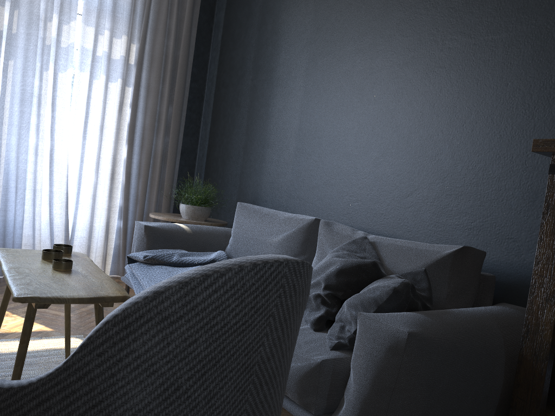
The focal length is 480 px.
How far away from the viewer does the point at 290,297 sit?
0.76 metres

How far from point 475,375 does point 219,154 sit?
3139 millimetres

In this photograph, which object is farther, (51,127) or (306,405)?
(51,127)

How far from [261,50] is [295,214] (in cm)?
162

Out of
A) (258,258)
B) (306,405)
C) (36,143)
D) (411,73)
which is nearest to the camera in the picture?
(258,258)

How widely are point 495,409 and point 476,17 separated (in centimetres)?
167

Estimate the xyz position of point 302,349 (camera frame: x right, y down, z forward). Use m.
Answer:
(0.08, 0.45, 1.63)

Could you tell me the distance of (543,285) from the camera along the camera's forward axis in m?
1.44

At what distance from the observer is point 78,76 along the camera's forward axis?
147 inches

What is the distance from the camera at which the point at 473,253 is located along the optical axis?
1.86m

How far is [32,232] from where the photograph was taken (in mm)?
3643

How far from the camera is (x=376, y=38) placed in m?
2.71

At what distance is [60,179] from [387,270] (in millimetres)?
2776

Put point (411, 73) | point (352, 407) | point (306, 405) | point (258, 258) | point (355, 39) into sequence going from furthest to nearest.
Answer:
point (355, 39)
point (411, 73)
point (306, 405)
point (352, 407)
point (258, 258)

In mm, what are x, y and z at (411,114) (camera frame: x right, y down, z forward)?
(684, -518, 2459)

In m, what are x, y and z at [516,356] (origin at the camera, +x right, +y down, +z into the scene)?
(0.79, 0.46, 1.58)

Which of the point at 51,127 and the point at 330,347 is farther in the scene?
the point at 51,127

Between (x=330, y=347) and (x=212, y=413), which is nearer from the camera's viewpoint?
(x=212, y=413)

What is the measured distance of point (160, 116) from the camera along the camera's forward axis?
4.12m

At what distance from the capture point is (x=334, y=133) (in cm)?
295

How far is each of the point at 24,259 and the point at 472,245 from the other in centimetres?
180

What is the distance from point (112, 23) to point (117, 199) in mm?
1401

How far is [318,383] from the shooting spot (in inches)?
59.5
